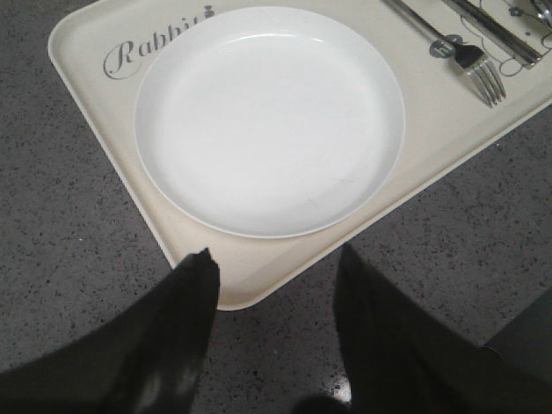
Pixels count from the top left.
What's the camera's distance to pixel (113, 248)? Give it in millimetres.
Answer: Approximately 278 millimetres
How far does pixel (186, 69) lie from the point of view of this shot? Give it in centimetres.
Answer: Approximately 32.1 centimetres
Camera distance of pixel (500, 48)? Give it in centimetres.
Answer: Approximately 33.5 centimetres
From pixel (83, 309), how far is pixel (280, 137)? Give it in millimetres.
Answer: Approximately 168 millimetres
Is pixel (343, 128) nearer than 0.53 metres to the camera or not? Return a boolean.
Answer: True
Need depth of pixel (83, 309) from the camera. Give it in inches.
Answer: Approximately 10.4 inches
